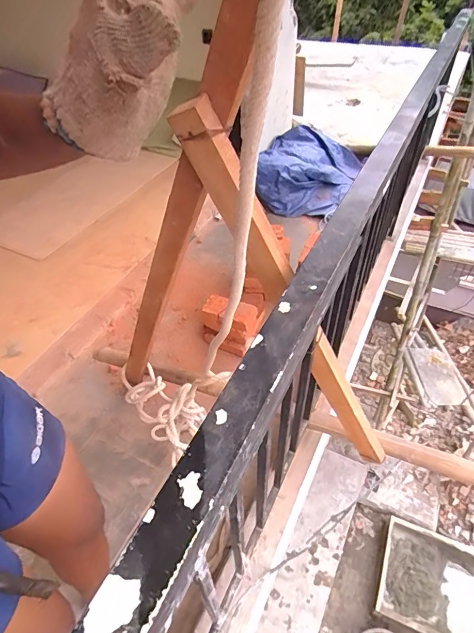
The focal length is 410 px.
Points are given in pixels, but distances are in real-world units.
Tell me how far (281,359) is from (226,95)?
376mm

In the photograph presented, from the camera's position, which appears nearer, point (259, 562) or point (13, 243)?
point (259, 562)

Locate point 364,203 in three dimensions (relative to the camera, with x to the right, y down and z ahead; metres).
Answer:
(0.255, -0.226, 0.814)

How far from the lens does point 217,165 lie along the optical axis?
619 mm

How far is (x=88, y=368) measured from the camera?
1.66 m

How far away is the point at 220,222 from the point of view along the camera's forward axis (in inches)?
91.64

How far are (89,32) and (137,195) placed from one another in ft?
7.81

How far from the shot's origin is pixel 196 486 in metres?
0.44

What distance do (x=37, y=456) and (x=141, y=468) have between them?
2.776ft

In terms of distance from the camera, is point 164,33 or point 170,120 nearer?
point 164,33

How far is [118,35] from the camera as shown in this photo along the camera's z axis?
24.1 centimetres

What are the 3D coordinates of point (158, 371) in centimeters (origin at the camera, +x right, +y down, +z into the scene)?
(-27.6, 19.1, 142.4)

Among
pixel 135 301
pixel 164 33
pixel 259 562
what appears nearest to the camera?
pixel 164 33

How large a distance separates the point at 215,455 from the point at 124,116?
35.3 cm

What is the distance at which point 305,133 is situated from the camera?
103.05 inches

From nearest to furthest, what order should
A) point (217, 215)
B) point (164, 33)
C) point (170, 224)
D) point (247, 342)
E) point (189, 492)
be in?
point (164, 33) → point (189, 492) → point (170, 224) → point (247, 342) → point (217, 215)

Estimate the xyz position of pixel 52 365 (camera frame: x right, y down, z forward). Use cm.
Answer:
(-75.0, 20.1, 165.2)

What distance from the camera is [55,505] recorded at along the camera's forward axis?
661mm

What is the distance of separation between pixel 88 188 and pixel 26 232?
52.1cm

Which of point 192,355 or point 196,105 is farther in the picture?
point 192,355

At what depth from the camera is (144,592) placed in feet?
1.22

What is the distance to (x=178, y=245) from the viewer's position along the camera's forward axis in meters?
0.83

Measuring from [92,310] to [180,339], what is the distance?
0.42m
